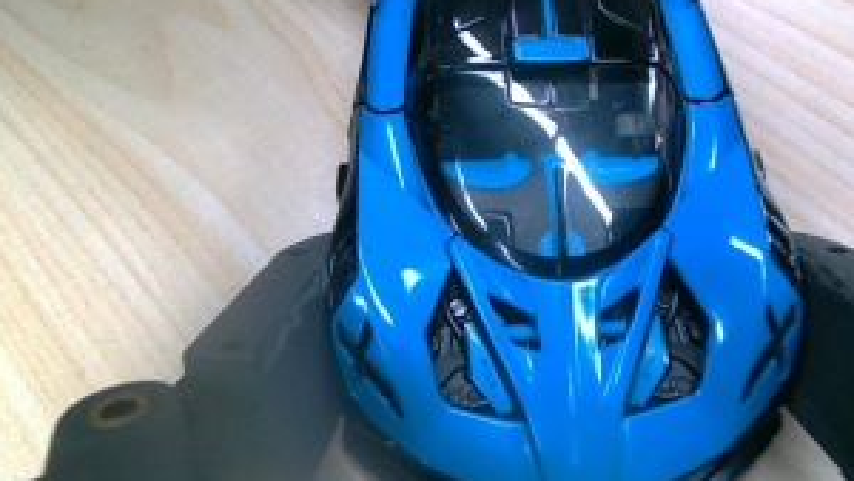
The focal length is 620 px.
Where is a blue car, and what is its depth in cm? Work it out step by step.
Pixel: (567, 305)
Endpoints: (340, 217), (778, 217)
Span in pixels = 778 - 340 = 438 px
Actual span ≈ 5.7 cm
Distance from the camera = focal length × actual span / span in pixels = 620 × 5.7 / 438 = 8.1 cm
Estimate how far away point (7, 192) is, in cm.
12.3
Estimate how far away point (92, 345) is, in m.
0.11
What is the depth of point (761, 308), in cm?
7.5
